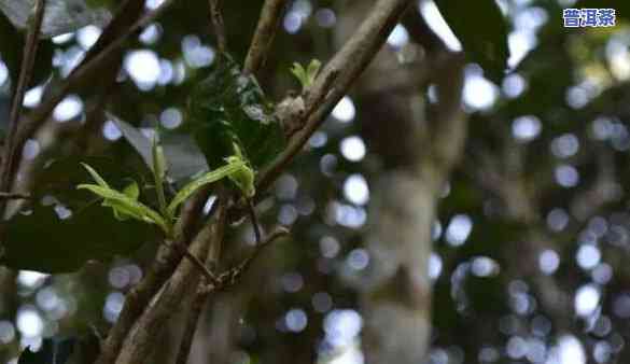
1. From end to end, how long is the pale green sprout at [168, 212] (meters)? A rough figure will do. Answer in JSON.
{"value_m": 0.07}
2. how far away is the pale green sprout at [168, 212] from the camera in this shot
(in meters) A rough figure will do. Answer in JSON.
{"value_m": 0.57}
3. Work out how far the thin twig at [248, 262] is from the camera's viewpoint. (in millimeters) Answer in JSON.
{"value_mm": 574}
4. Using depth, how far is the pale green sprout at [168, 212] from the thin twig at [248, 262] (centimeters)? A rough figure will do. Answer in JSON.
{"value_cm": 4}
